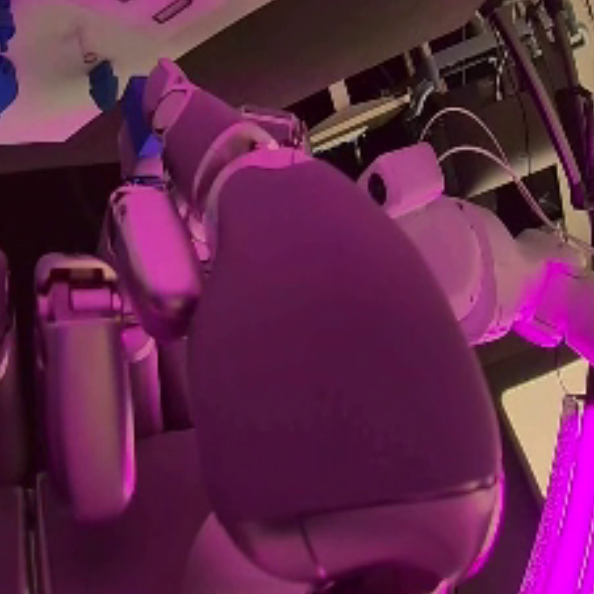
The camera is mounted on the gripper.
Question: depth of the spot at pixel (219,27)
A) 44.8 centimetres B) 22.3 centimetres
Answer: B

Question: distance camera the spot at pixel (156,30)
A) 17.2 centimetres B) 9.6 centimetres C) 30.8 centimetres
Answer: A

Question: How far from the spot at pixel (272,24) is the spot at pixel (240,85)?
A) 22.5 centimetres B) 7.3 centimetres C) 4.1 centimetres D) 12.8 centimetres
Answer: D

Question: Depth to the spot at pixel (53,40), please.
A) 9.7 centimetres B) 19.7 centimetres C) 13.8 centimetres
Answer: C

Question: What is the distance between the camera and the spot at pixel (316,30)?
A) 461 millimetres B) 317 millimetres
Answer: B

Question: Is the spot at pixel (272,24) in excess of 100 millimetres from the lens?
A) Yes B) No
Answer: A

